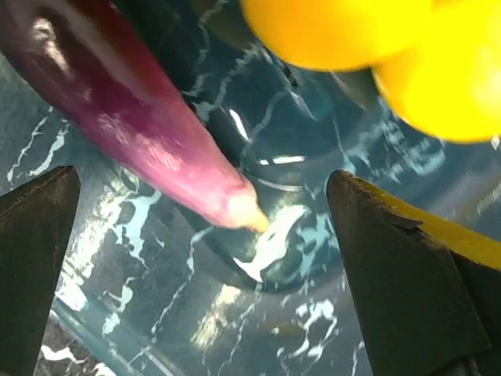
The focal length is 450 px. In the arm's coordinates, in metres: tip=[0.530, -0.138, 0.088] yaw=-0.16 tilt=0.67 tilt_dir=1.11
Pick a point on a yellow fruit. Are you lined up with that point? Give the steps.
Yellow fruit: at (486, 73)
Spot straight below the gripper: (183, 154)
Offset right in the image ≈ 0.109 m
Offset up in the image ≈ 0.036 m
Image right, in the arm's axes = (cos(yaw), sin(yaw)) = (cos(-0.16), sin(-0.16)) = (0.987, -0.159)
Image up, in the arm's axes = (-sin(yaw), cos(yaw)) = (0.159, 0.987)
Move = offset right × image right + offset up × image up = 0.109 × (0.987, -0.159) + 0.036 × (0.159, 0.987) = (0.113, 0.018) m
New position = tip + move = (0.530, -0.138) + (0.113, 0.018) = (0.643, -0.120) m
Distance to move = √(0.113² + 0.018²) = 0.114 m
Lined up (within 0.02 m)? 0.114 ≥ 0.02, so no
